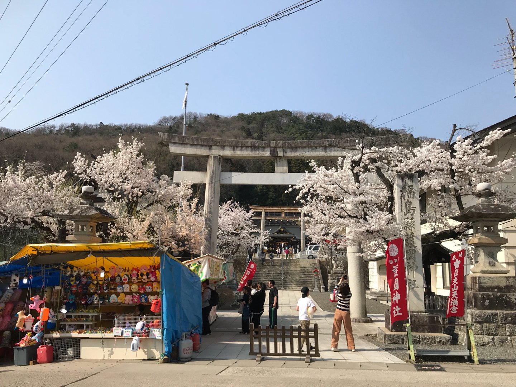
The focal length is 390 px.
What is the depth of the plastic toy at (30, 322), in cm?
902.3
